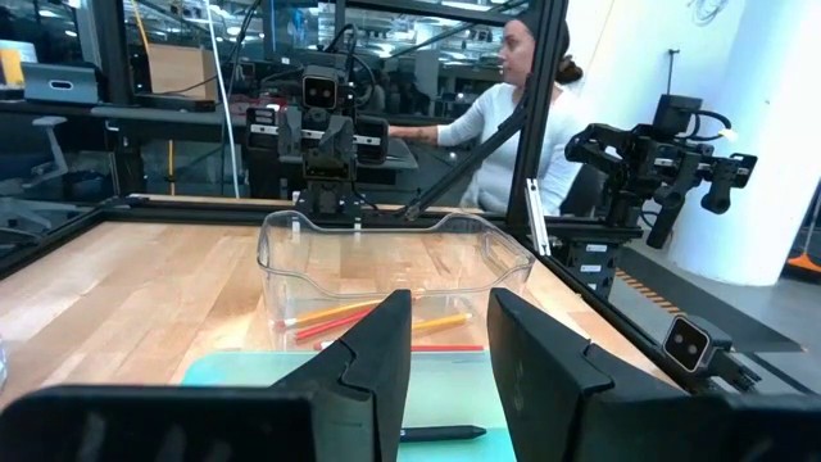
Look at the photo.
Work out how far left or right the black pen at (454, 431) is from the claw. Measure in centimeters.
2.0 cm right
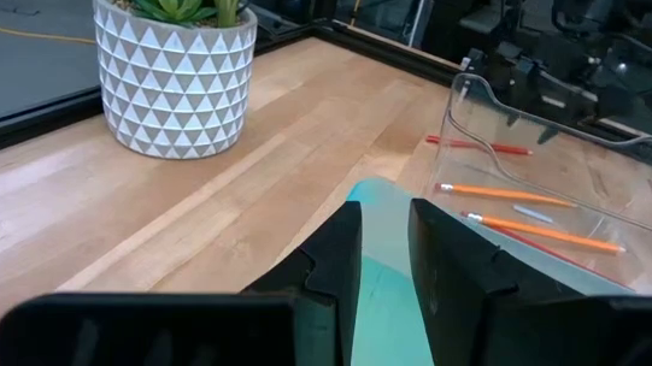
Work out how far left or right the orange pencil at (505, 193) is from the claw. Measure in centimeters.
16.6 cm right
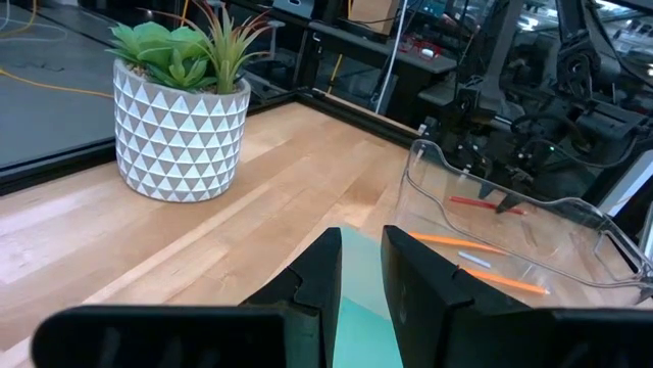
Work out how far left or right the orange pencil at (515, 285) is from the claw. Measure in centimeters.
21.7 cm right
